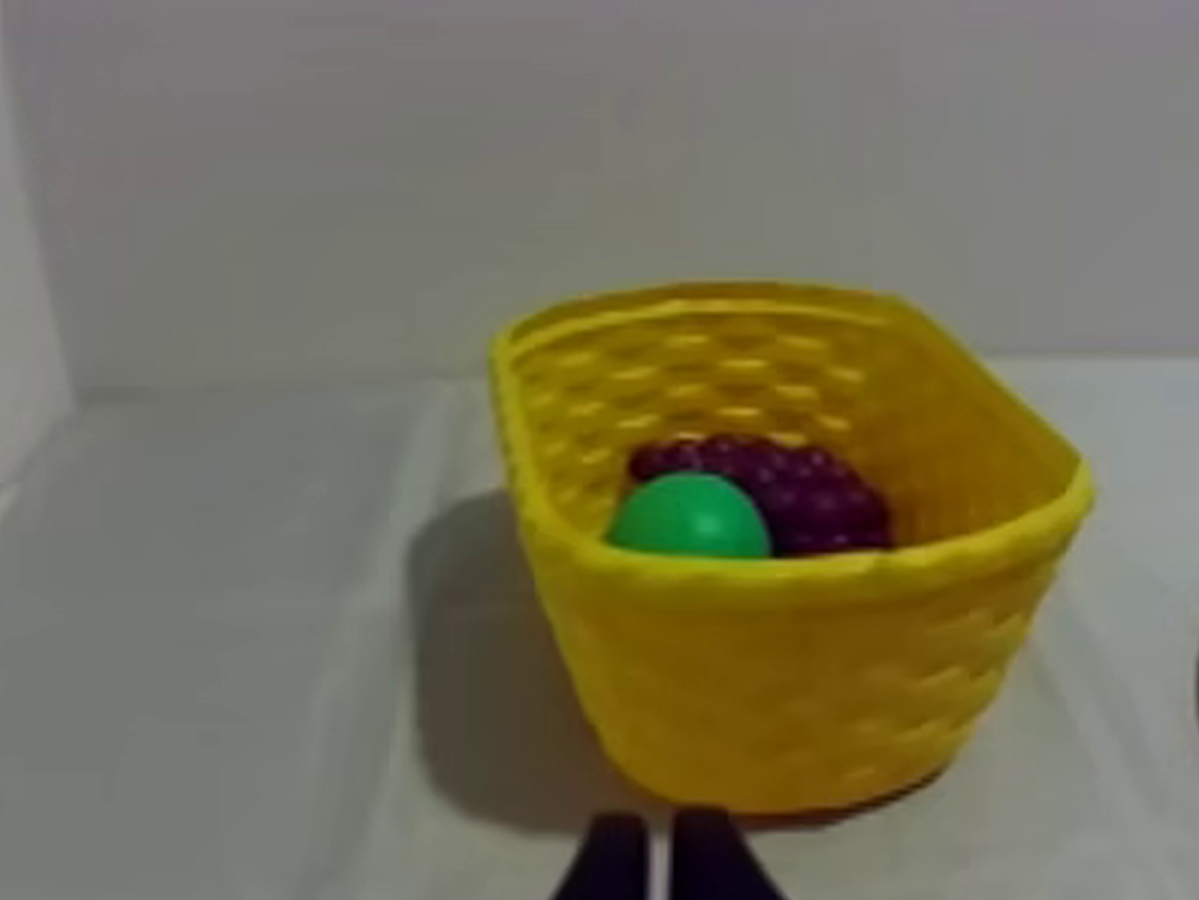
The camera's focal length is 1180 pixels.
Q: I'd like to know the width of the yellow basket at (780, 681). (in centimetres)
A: 17.7
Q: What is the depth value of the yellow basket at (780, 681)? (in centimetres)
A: 35.7
